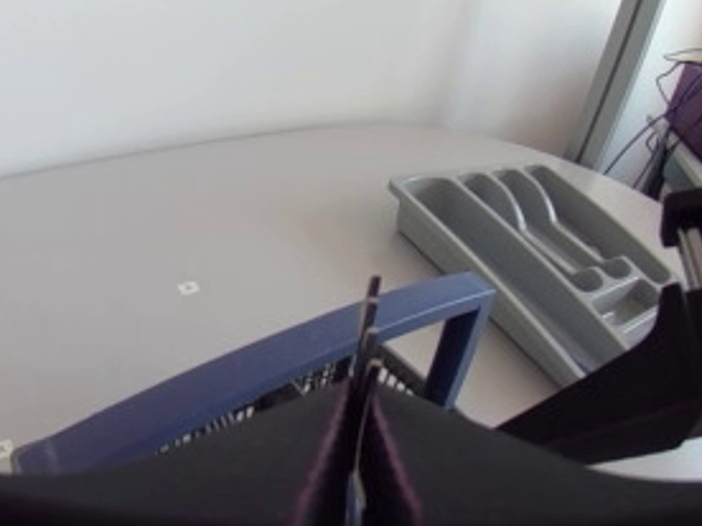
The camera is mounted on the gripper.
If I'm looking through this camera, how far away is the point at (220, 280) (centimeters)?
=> 53.8
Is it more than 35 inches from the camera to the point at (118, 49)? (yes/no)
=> no
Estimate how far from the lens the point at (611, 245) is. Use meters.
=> 0.704
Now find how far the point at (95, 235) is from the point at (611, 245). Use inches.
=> 24.6
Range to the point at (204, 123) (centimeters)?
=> 75.4
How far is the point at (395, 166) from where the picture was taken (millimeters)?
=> 810
